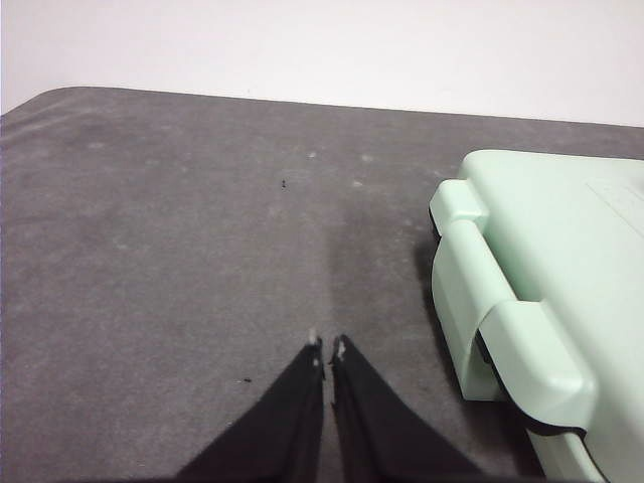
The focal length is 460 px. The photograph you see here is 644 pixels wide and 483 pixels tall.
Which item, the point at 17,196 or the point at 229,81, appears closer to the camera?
the point at 17,196

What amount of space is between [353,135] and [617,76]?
1.394 feet

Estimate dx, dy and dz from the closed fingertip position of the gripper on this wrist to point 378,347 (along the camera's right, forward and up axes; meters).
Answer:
(0.030, 0.161, -0.036)

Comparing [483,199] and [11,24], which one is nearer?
[483,199]

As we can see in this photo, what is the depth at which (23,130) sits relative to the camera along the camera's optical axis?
52.0 cm

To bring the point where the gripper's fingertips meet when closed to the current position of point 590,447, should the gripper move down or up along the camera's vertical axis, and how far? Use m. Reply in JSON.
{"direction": "down", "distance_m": 0.050}

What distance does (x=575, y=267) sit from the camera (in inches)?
8.65

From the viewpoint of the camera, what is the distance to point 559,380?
175 mm

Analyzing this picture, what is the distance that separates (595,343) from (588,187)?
14.6 cm

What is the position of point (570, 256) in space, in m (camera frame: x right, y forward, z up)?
(0.119, 0.227, -0.007)

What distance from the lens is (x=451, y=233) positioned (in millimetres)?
271

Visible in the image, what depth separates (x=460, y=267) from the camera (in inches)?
9.89

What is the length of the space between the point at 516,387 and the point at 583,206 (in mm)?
135

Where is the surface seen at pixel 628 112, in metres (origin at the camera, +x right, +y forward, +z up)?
(0.466, 0.716, 0.203)

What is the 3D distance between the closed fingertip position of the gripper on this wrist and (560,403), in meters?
0.11

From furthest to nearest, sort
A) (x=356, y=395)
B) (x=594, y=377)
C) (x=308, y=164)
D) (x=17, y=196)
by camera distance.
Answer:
(x=308, y=164)
(x=17, y=196)
(x=594, y=377)
(x=356, y=395)

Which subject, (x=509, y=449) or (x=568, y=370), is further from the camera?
(x=509, y=449)

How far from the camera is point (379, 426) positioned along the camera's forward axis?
78 mm

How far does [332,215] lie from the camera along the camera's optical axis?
41.6cm

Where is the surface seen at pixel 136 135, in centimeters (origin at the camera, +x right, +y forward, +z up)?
(-22.4, 53.2, 12.4)

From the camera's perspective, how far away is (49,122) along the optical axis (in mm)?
545

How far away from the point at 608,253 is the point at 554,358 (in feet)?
0.27

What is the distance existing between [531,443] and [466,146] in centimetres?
42.6

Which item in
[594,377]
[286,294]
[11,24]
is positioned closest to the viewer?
[594,377]

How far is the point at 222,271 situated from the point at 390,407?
0.880 feet

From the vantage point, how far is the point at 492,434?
0.24 m

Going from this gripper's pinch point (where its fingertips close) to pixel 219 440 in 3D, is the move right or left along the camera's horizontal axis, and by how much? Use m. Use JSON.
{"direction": "left", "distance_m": 0.019}
